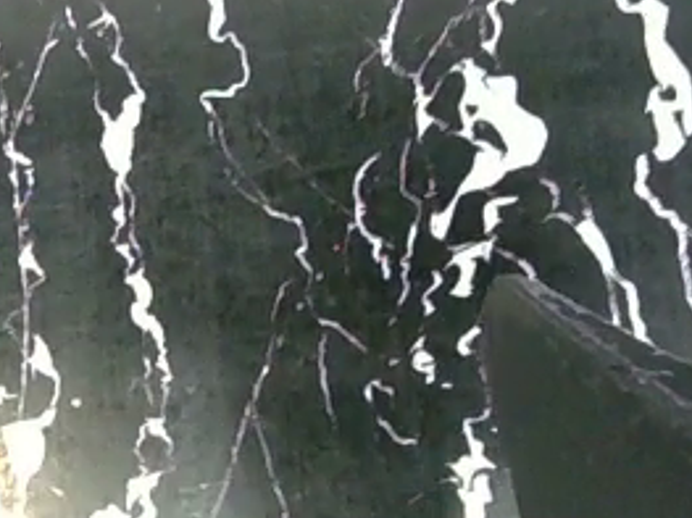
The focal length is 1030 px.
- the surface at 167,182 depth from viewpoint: 34 cm
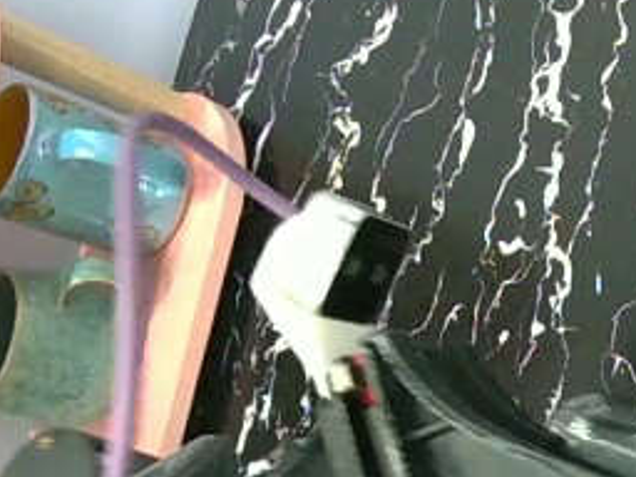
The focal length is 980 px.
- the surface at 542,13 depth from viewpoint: 53 cm
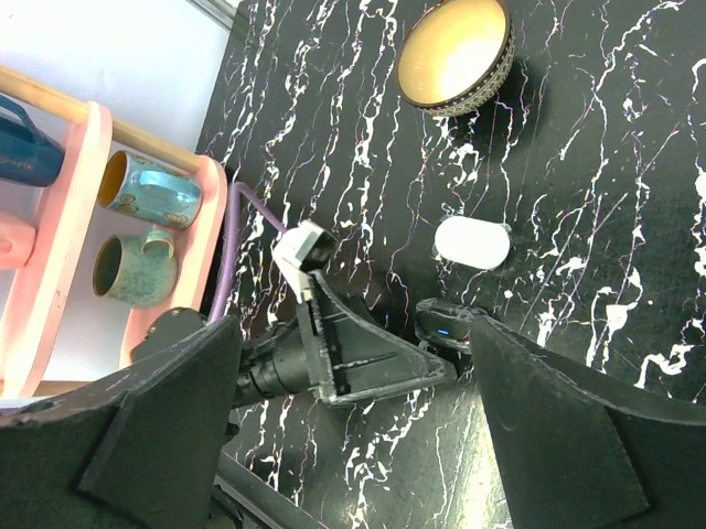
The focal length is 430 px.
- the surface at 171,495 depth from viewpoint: 9 cm
